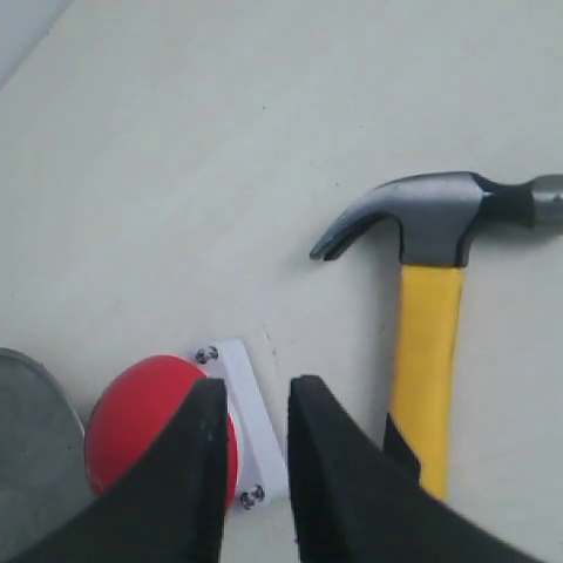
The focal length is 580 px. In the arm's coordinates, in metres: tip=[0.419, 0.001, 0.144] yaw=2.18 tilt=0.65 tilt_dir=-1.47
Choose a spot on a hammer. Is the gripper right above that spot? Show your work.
Hammer: pixel (439, 210)
Where the gripper would land: (440, 326)
Error right in the picture ≈ -0.001 m
Error up in the picture ≈ 0.049 m
Picture right, in the arm's axes = (cos(yaw), sin(yaw)) = (cos(2.18), sin(2.18)) = (-0.572, 0.820)
Picture up, in the arm's axes = (-sin(yaw), cos(yaw)) = (-0.820, -0.572)
Move = error right · picture right + error up · picture up = -0.001 · (-0.572, 0.820) + 0.049 · (-0.820, -0.572) = (-0.040, -0.029) m
New position = tip + move = (0.419, 0.001) + (-0.040, -0.029) = (0.379, -0.028) m
Distance to move = √((-0.040)² + (-0.029)²) = 0.049 m
Lined up (within 0.02 m)? 0.049 ≥ 0.02, so no
